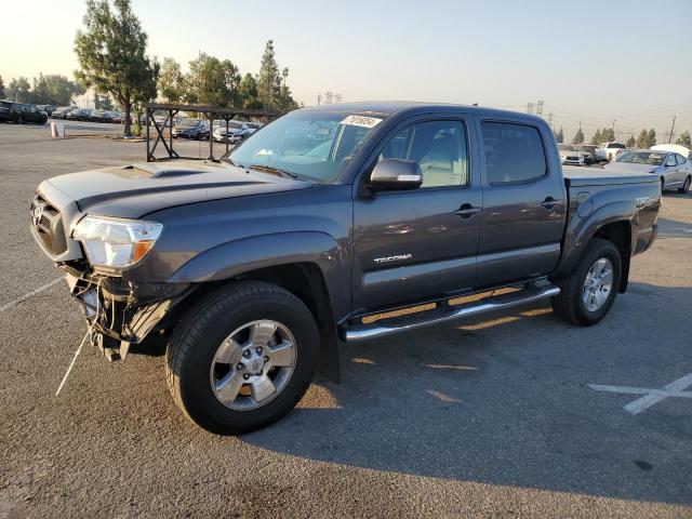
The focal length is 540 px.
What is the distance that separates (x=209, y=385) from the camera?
9.51ft

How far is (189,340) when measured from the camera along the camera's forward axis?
2803 millimetres

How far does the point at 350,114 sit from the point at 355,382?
1933 mm

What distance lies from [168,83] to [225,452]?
50393 millimetres

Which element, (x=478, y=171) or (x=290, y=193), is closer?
(x=290, y=193)

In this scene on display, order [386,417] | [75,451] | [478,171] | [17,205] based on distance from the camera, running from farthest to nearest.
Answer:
[17,205] → [478,171] → [386,417] → [75,451]

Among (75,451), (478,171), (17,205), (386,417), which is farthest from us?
(17,205)

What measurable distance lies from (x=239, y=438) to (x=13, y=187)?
10.9 m

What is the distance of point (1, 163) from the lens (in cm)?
1584

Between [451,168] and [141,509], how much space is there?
2905mm

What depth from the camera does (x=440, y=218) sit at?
12.3 feet

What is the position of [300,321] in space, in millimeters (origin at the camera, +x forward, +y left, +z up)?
(3123, 268, -363)

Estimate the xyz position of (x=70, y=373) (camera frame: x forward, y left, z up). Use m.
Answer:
(3.65, 1.88, -0.78)

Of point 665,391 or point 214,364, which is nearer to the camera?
point 214,364

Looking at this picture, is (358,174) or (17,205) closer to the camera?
(358,174)

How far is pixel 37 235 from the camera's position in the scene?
3395 millimetres

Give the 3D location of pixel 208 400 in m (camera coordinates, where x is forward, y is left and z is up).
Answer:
(2.91, 0.75, -0.77)

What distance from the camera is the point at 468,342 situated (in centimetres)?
464

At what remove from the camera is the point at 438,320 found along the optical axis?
3.81 m

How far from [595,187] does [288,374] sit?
135 inches

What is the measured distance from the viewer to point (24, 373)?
11.8ft

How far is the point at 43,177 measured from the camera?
44.2 ft

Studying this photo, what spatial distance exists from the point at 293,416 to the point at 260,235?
3.90 feet
